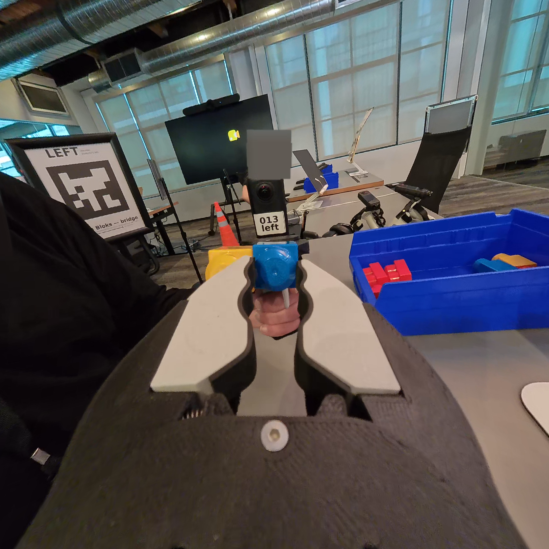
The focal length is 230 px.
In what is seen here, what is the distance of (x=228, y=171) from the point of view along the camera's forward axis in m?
3.79

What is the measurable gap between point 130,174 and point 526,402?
998 mm

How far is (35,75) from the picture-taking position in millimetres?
3746

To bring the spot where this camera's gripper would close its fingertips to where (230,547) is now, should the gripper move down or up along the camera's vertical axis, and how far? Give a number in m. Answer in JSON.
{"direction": "down", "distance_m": 0.051}

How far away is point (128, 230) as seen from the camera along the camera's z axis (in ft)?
2.58

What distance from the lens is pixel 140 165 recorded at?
4917 millimetres

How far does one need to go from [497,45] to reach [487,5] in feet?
1.71

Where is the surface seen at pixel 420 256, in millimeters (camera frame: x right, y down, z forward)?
(296, -37, 467)

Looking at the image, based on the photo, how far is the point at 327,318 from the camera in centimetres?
8.6

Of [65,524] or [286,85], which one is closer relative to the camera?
[65,524]

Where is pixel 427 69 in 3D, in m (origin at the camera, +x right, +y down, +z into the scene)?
(2.548, -3.432, 3.848)

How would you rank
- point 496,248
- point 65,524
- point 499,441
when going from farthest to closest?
point 496,248, point 499,441, point 65,524

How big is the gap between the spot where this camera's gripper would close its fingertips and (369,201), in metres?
0.85

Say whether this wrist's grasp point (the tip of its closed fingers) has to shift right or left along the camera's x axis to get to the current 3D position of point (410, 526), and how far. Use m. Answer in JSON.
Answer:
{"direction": "right", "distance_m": 0.022}

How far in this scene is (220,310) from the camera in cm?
8.9

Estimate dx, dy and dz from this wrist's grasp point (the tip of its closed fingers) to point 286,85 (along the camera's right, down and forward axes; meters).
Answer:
(0.210, -3.415, 4.036)

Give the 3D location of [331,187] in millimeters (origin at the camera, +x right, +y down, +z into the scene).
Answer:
(469, -713, 1893)

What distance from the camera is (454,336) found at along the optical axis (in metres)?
0.32

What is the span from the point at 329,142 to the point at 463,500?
17.446 ft

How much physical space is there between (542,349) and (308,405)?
11.48 inches

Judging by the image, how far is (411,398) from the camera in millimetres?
62

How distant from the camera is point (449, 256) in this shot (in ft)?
1.50

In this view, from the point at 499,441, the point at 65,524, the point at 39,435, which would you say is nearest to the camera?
the point at 65,524

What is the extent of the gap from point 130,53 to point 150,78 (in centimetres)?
57.2

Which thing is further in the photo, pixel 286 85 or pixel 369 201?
pixel 286 85

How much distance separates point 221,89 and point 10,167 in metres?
3.98

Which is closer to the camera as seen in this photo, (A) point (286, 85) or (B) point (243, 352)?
(B) point (243, 352)
